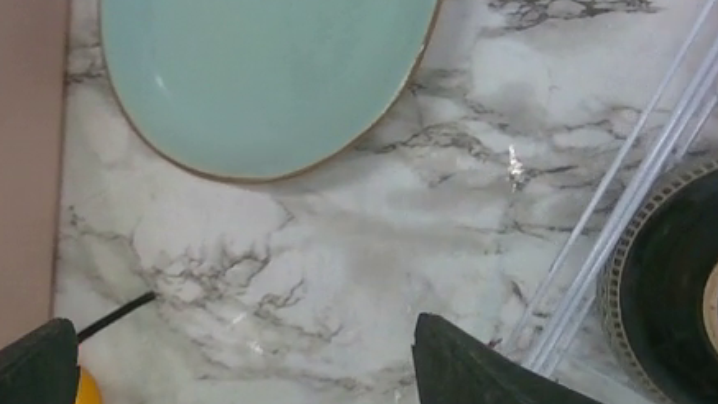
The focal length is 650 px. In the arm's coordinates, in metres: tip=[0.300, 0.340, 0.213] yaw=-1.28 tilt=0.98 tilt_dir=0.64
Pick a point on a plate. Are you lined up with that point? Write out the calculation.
Plate: at (266, 15)
Spot straight below the gripper: (435, 294)
Offset right in the picture ≈ -0.086 m
Offset up in the picture ≈ 0.152 m
Picture right, in the arm's axes = (cos(yaw), sin(yaw)) = (cos(-1.28), sin(-1.28)) = (0.287, -0.958)
Picture up, in the arm's axes = (-sin(yaw), cos(yaw)) = (0.958, 0.287)
Move = offset right × picture right + offset up × picture up = -0.086 × (0.287, -0.958) + 0.152 × (0.958, 0.287) = (0.121, 0.126) m
Target = tip + move = (0.300, 0.340) + (0.121, 0.126) = (0.421, 0.466) m
Length of the move = √(0.121² + 0.126²) = 0.175 m
Lined up (within 0.02 m)? 0.175 ≥ 0.02, so no
